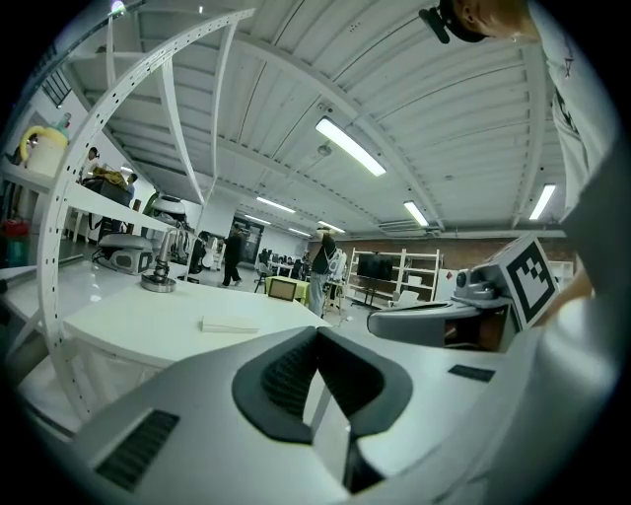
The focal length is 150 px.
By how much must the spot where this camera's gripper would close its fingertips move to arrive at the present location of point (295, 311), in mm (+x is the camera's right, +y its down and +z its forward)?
(-100, 242, 577)

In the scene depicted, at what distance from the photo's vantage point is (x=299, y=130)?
74.95 inches

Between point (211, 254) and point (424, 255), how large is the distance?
4.709 m

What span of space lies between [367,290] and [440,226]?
9.309ft

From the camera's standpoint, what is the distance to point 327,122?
1.335 meters

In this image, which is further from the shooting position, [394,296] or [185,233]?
[394,296]

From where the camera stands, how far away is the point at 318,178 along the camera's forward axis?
3092 millimetres

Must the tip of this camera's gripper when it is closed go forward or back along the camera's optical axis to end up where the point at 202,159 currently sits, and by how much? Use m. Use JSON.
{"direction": "forward", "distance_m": 1.146}

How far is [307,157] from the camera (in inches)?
96.86

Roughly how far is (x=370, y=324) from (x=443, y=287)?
4265 mm

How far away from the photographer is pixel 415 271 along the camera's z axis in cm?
386.2

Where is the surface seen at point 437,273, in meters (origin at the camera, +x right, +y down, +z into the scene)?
(3.182, 0.604, 3.187)

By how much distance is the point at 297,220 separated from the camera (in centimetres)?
496.2

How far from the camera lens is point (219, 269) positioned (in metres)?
4.662

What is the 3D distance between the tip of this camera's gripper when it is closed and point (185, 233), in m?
1.509

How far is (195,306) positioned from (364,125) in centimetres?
215.9

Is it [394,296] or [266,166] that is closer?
[266,166]

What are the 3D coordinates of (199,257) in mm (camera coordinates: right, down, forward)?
(-2192, 144, 2435)

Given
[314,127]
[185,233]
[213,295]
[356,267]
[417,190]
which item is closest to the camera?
[213,295]

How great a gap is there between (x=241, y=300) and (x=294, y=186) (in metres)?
3.582

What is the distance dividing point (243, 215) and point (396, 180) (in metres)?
4.407

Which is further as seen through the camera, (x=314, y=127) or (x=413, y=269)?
(x=413, y=269)

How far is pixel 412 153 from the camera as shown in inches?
69.75

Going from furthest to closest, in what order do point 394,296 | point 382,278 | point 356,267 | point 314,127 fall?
point 356,267 > point 382,278 > point 394,296 > point 314,127

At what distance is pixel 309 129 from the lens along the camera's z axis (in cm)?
185.6

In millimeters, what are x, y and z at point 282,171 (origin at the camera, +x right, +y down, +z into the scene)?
(-658, -1643, 2828)

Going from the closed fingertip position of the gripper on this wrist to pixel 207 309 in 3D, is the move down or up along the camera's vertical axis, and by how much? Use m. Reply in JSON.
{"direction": "down", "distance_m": 0.153}
